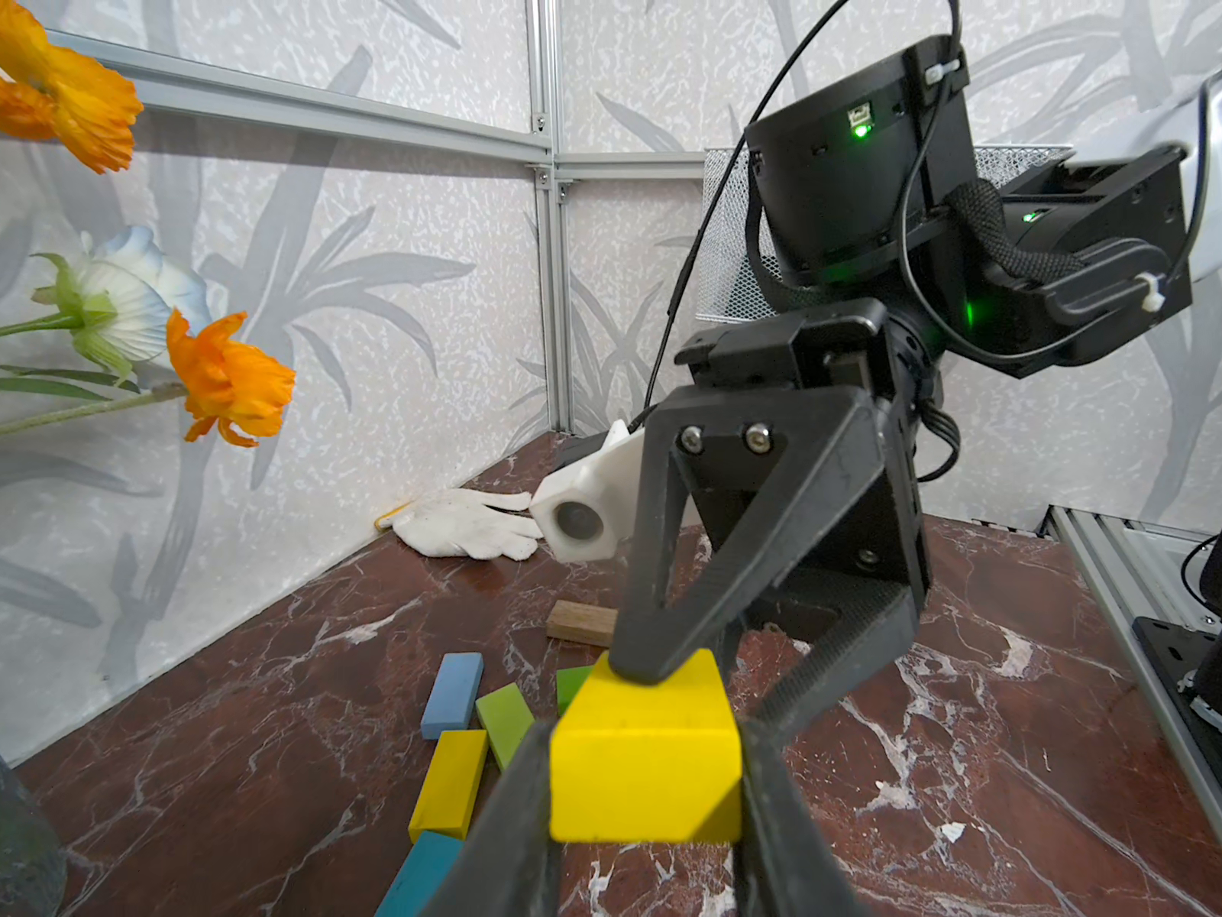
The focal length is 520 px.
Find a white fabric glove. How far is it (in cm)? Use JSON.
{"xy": [450, 523], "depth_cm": 56.9}
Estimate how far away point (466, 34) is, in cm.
61.6
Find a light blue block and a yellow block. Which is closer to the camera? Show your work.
Light blue block: at (455, 689), depth ≈ 37.6 cm
Yellow block: at (644, 743), depth ≈ 8.1 cm
Compare the depths: 8.1 < 37.6
Closer to the camera: yellow block
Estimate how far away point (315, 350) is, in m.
0.512
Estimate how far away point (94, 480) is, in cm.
37.5
